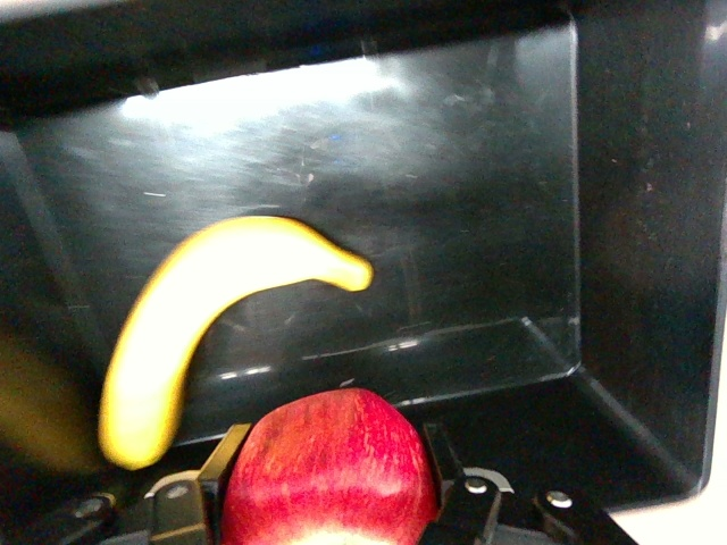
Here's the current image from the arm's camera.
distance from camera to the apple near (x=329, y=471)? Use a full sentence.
The distance from the camera to the apple near (x=329, y=471) is 113 millimetres.
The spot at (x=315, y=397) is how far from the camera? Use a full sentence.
The distance between the lens and the spot at (x=315, y=397) is 144 millimetres.
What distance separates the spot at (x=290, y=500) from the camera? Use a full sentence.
The spot at (x=290, y=500) appears at a camera distance of 109 millimetres.
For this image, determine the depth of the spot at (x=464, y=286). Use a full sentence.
The spot at (x=464, y=286) has a depth from the camera of 266 millimetres.
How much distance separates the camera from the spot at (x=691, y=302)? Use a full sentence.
The range from the camera to the spot at (x=691, y=302) is 191 millimetres.
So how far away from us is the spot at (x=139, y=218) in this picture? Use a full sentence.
The spot at (x=139, y=218) sits 242 millimetres from the camera.
